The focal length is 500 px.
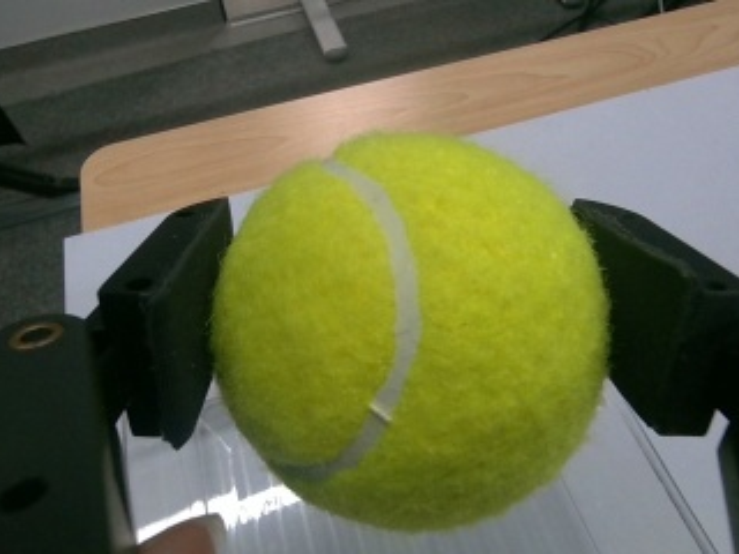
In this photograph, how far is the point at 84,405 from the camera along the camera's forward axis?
0.061 m

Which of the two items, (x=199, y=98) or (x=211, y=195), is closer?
(x=211, y=195)

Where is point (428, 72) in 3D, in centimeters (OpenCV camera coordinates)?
(4.8, -16.6, 40.7)

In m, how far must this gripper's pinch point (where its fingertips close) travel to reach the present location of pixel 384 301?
0.036

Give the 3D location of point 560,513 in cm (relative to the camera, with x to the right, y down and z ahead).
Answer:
(8.1, 10.1, 21.2)

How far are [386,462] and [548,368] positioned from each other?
28 mm

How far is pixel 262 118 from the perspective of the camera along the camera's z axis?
38.2 cm

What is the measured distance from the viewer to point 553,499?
8.46 inches

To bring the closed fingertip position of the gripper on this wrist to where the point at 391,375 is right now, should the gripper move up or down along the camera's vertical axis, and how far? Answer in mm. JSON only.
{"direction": "down", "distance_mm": 19}

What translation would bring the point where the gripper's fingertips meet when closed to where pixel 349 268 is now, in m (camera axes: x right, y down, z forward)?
(-0.007, 0.003, -0.033)

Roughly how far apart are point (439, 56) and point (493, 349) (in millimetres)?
1564

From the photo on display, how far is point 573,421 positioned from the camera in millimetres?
80

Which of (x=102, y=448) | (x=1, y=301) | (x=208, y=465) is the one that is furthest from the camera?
(x=1, y=301)

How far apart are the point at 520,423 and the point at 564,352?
0.013 meters

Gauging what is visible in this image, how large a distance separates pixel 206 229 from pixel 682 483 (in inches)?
9.10

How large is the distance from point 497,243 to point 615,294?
0.033 m

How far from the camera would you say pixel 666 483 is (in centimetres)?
21.8

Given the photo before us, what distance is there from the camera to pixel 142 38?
1.539 meters

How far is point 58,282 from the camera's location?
108.1 centimetres

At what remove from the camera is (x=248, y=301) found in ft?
0.276

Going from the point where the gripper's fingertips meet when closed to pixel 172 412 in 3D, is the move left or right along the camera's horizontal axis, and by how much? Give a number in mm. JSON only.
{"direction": "left", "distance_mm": 36}

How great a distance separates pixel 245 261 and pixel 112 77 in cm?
164.1

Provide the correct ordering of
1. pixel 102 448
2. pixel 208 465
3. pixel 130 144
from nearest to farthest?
1. pixel 102 448
2. pixel 208 465
3. pixel 130 144

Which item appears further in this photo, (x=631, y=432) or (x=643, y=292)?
(x=631, y=432)

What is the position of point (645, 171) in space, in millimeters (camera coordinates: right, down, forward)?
(175, -67, 316)

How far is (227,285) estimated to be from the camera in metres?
0.090

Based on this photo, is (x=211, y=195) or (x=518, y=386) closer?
(x=518, y=386)
